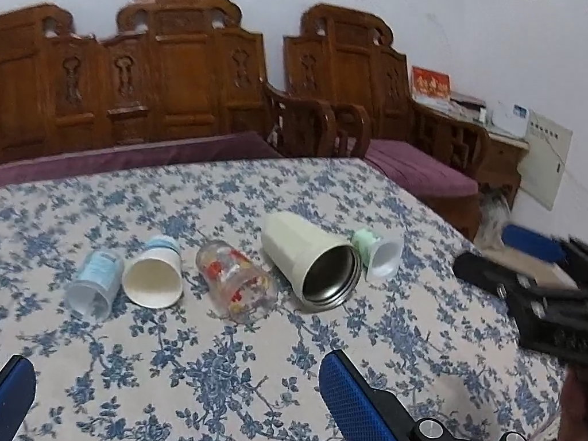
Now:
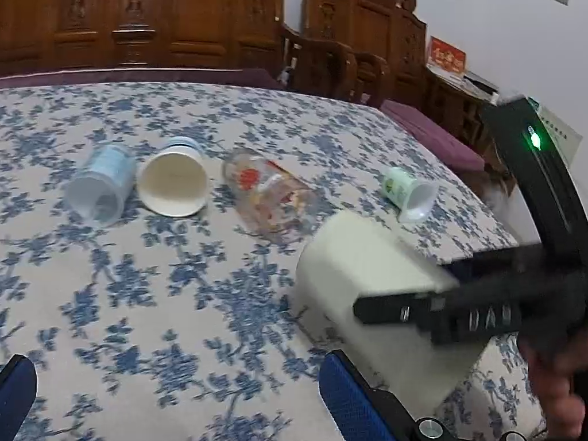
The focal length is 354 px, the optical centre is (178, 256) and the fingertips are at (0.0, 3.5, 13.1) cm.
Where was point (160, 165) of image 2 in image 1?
[139, 269]
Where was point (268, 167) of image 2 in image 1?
[231, 258]
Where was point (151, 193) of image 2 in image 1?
[135, 290]
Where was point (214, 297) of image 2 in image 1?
[186, 376]
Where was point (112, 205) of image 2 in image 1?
[104, 303]
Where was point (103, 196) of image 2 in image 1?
[97, 296]
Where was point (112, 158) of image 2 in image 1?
[100, 265]
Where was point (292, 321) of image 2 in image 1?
[252, 390]
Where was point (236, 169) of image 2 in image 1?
[205, 261]
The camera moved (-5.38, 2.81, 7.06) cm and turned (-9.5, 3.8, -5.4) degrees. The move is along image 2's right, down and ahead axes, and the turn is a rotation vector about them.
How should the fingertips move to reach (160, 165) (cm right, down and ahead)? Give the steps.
Match in image 1: (139, 269)
Lens distortion: small
Corrected for the turn = (139, 269) rotated by (9.5, -3.8, 5.4) degrees = (116, 205)
Shift in x = 116 − 160 = -44 px
Pixels from centre = 116 − 178 = -62 px
Depth = (focal length × move right − pixels from centre × move ahead) ÷ shift = (354 × (-5.38) − (-62) × 7.06) ÷ (-44) = (-1904.52 − (-437.72)) ÷ (-44) = -1466.8 ÷ (-44) = 33.3 cm
Right of the camera ≈ -1.7 cm
Down from the camera ≈ -8.7 cm
Offset = (right, down, depth) − fingertips = (-1.7, -8.7, 33.3) − (0.0, 3.5, 13.1) = (-1.7, -12.2, 20.2) cm
Between the fingers? no
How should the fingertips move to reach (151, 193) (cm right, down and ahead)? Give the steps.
Match in image 1: (135, 290)
Lens distortion: small
Corrected for the turn = (135, 290) rotated by (9.5, -3.8, 5.4) degrees = (111, 226)
Shift in x = 111 − 151 = -40 px
Pixels from centre = 111 − 178 = -67 px
Depth = (focal length × move right − pixels from centre × move ahead) ÷ shift = (354 × (-5.38) − (-67) × 7.06) ÷ (-40) = (-1904.52 − (-473.02)) ÷ (-40) = -1431.5 ÷ (-40) = 35.8 cm
Right of the camera = (x − centre x) × depth ÷ focal length = (151 − 178) × 35.8 ÷ 354 = -2.7 cm
Down from the camera = (y − centre y) × depth ÷ focal length = (193 − 256) × 35.8 ÷ 354 = -6.4 cm
Offset = (right, down, depth) − fingertips = (-2.7, -6.4, 35.8) − (0.0, 3.5, 13.1) = (-2.7, -9.9, 22.7) cm
Between the fingers? no
